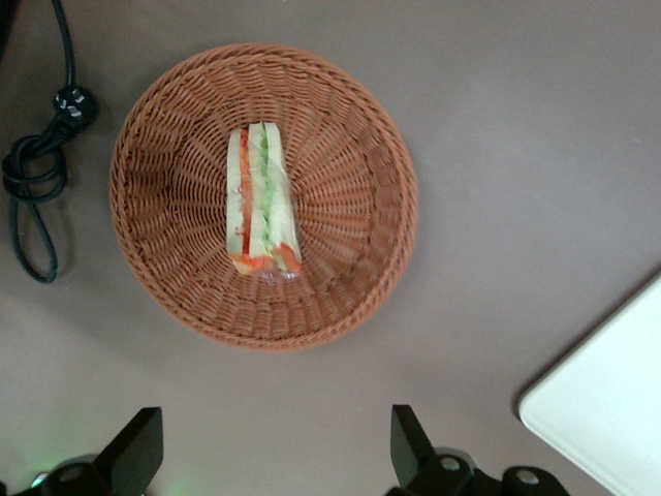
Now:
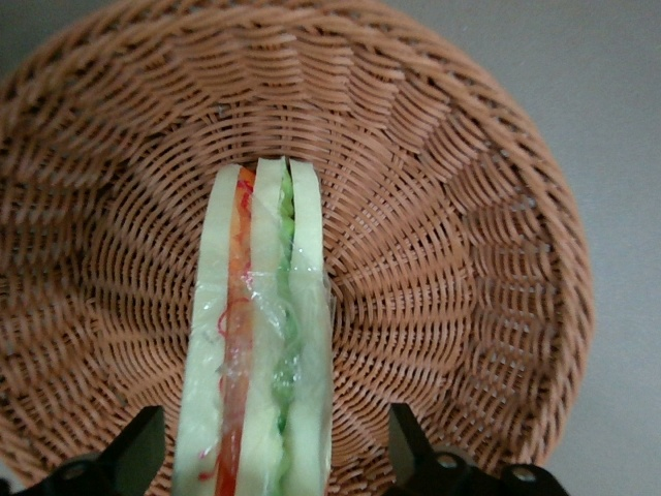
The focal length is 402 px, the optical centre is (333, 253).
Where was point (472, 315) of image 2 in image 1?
[373, 194]
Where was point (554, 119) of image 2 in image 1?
[397, 83]
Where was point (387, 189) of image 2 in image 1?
[315, 131]
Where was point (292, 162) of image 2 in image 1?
[265, 123]
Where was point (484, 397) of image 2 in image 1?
[381, 232]
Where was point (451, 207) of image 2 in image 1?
[350, 136]
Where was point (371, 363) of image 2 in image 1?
[321, 225]
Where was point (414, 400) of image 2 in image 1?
[350, 246]
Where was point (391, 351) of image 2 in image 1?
[331, 217]
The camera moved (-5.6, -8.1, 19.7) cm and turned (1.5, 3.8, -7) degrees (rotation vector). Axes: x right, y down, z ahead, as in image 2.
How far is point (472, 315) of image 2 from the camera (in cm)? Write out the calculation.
In image 1: (373, 194)
Lens distortion: small
Corrected for the turn = (373, 194) rotated by (-1.5, -3.8, 7) degrees = (352, 209)
Disparity in x = 352 - 472 = -120 px
Pixels from centre = 352 - 333 = 19 px
Depth = (focal length * move right - pixels from centre * move ahead) / disparity = (402 * (-5.6) - 19 * 19.7) / (-120) = (-2251.2 - 374.3) / (-120) = -2625.5 / (-120) = 21.9 cm
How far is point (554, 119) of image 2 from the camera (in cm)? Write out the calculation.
In image 1: (397, 83)
Lens distortion: small
Corrected for the turn = (397, 83) rotated by (-1.5, -3.8, 7) degrees = (389, 104)
Disparity in x = 389 - 554 = -165 px
Pixels from centre = 389 - 333 = 56 px
Depth = (focal length * move right - pixels from centre * move ahead) / disparity = (402 * (-5.6) - 56 * 19.7) / (-165) = (-2251.2 - 1103.2) / (-165) = -3354.4 / (-165) = 20.3 cm
